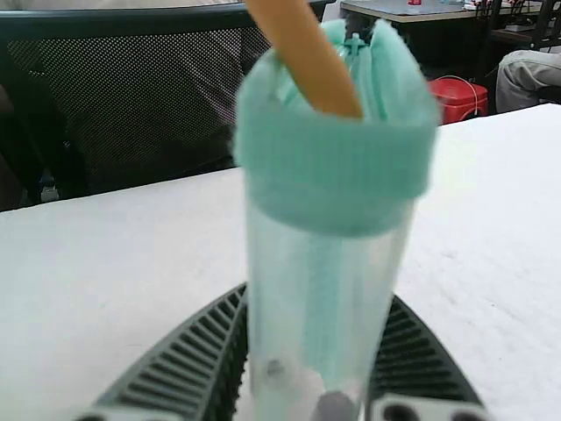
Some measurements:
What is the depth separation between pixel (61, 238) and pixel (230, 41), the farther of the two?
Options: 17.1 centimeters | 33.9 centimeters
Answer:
17.1 centimeters
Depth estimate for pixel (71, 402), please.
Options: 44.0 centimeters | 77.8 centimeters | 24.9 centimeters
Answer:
24.9 centimeters
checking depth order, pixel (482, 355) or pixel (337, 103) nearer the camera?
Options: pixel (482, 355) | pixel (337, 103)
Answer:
pixel (337, 103)
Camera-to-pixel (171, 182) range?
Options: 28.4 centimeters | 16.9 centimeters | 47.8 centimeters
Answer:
47.8 centimeters
